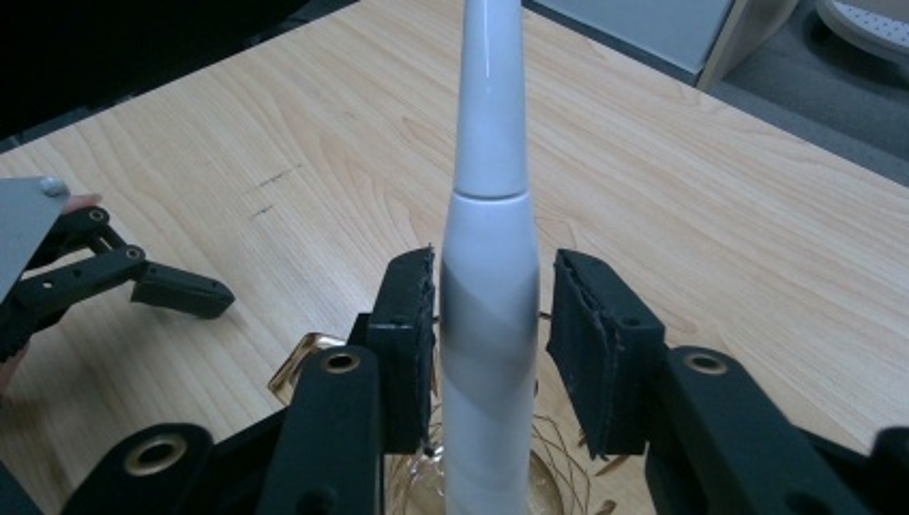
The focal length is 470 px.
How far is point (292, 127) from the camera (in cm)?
32.4
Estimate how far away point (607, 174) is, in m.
0.296
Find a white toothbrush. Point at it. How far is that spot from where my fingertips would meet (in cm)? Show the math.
Where the fingertips would meet: pixel (490, 284), depth: about 11.2 cm
White toothbrush: pixel (492, 267), depth: about 8.5 cm
Ahead = object depth - fingertip depth = 8.5 - 11.2 = -2.7 cm
Right of the fingertips: about -0.2 cm
Down from the fingertips: about -0.5 cm
Distance = sqrt(ahead^2 + right^2 + down^2) = sqrt((-2.7)^2 + (-0.2)^2 + (-0.5)^2) = 2.8 cm
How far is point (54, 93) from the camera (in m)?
1.111
